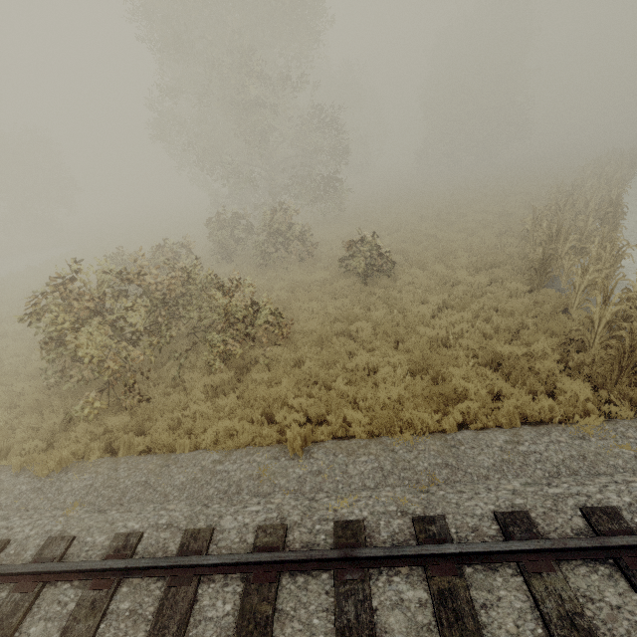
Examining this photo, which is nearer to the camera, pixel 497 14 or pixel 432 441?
pixel 432 441

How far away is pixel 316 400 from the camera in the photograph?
7090mm

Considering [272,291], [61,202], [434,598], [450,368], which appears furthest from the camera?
[61,202]

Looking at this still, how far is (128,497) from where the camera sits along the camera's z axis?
5242mm

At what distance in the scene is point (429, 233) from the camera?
57.1 ft

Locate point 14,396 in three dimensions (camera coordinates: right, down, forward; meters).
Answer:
(-8.47, 2.18, 8.87)

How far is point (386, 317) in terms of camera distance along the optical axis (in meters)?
9.73

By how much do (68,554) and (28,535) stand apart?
91 centimetres

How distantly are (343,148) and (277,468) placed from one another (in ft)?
76.1

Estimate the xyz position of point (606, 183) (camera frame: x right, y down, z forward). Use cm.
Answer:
(1623, -760, 1794)

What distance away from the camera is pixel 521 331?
818 centimetres

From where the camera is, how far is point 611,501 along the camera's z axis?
4.05 meters

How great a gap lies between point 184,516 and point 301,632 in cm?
226

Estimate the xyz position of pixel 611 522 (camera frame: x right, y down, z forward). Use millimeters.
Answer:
(3498, 2429, 3801)

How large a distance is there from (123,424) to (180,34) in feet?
68.0

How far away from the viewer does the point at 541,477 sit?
15.1 ft

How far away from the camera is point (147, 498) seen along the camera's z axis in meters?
5.18

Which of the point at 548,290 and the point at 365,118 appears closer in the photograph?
the point at 548,290

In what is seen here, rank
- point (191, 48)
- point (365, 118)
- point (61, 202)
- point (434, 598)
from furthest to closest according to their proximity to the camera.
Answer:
point (365, 118) → point (61, 202) → point (191, 48) → point (434, 598)

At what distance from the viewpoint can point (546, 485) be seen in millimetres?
4406

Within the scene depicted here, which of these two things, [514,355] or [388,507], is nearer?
[388,507]
